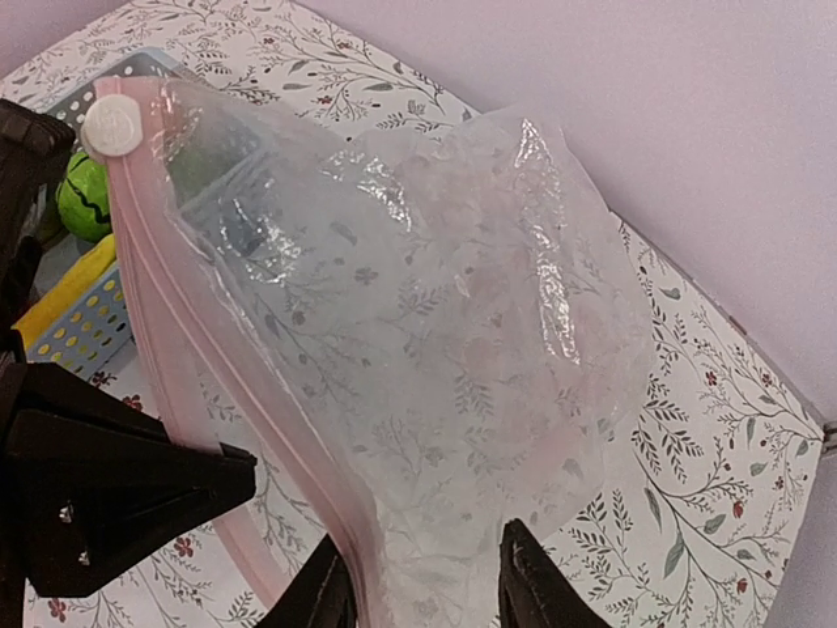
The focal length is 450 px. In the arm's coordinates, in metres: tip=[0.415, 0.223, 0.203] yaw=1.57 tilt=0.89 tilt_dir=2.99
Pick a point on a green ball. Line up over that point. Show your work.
Green ball: pixel (83, 192)
Where the gripper would land: (372, 518)
Error right in the picture ≈ -0.219 m
Error up in the picture ≈ 0.192 m
Picture right, in the arm's axes = (cos(yaw), sin(yaw)) = (cos(1.57), sin(1.57)) = (0.001, 1.000)
Picture up, in the arm's axes = (-sin(yaw), cos(yaw)) = (-1.000, 0.001)
Move = error right · picture right + error up · picture up = -0.219 · (0.001, 1.000) + 0.192 · (-1.000, 0.001) = (-0.192, -0.219) m
Goal = tip + move = (0.415, 0.223) + (-0.192, -0.219) = (0.223, 0.004) m
Distance to move = √((-0.192)² + (-0.219)²) = 0.291 m
Already lined up (within 0.02 m)? 0.291 ≥ 0.02, so no
